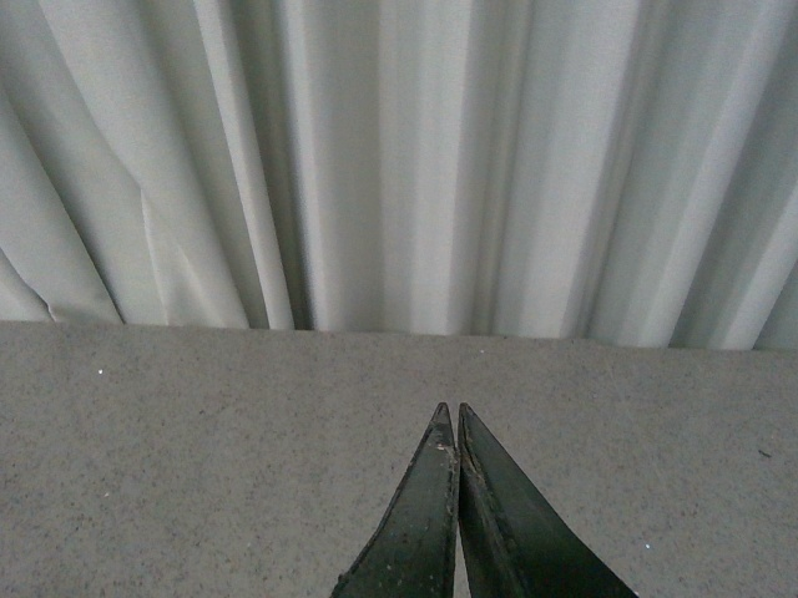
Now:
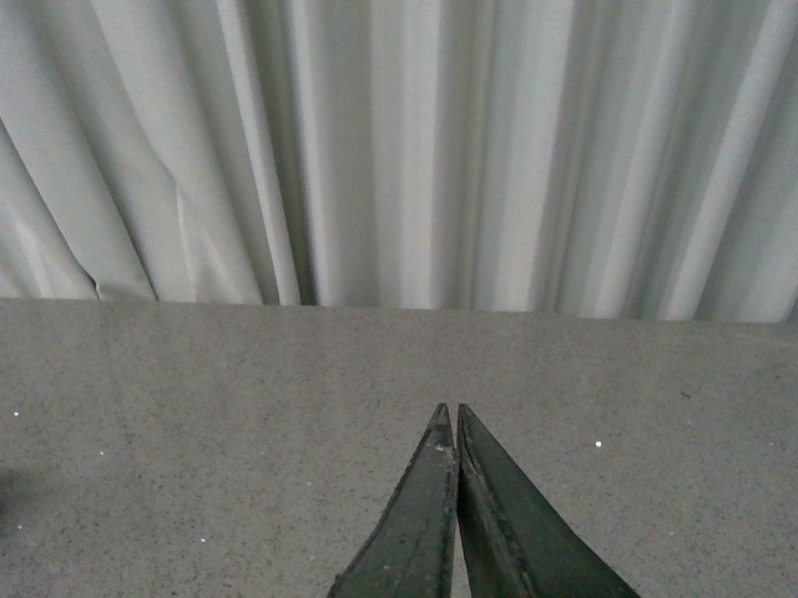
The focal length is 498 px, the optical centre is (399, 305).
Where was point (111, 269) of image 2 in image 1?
[65, 288]
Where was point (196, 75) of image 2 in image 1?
[161, 51]
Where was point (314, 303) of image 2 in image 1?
[310, 327]
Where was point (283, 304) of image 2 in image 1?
[273, 328]
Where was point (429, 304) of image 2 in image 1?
[445, 330]
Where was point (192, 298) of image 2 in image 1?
[164, 321]
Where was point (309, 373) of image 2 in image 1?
[305, 424]
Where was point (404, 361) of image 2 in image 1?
[420, 408]
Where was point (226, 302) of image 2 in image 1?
[205, 325]
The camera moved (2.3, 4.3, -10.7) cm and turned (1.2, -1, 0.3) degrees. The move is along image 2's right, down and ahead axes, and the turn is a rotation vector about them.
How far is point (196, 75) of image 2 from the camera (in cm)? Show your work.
Same point in image 1: (161, 51)
Lens distortion: small
Without the rotation = (161, 51) rotated by (-1.2, 1, -0.3) degrees = (173, 67)
Parallax in x = 173 − 196 = -23 px
Pixels from centre = 173 − 399 = -226 px
Depth = (focal length × move right − pixels from centre × move ahead) ÷ parallax = (498 × 2.3 − (-226) × (-10.7)) ÷ (-23) = (1145.4 − 2418.2) ÷ (-23) = -1272.8 ÷ (-23) = 55.3 cm
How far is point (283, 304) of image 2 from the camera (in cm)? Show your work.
Same point in image 1: (273, 328)
Lens distortion: small
Without the rotation = (273, 328) rotated by (-1.2, 1, -0.3) degrees = (282, 339)
Parallax in y = 339 − 304 = 35 px
Pixels from centre = 339 − 305 = 34 px
Depth = (focal length × move down − pixels from centre × move ahead) ÷ parallax = (498 × 4.3 − 34 × (-10.7)) ÷ 35 = (2141.4 − (-363.8)) ÷ 35 = 2505.2 ÷ 35 = 71.6 cm
